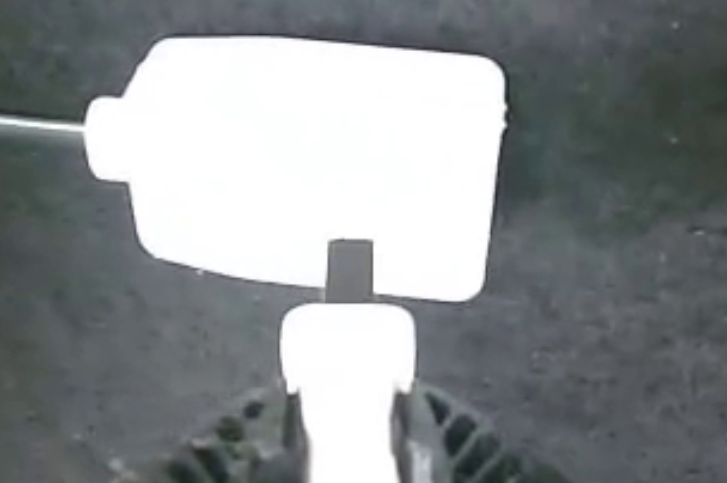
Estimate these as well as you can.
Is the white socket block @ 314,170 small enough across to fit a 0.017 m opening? no
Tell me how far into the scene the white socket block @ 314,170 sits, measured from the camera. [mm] 139 mm.
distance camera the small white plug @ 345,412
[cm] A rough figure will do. Roughly 13 cm.
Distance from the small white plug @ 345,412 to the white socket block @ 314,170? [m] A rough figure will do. 0.03 m
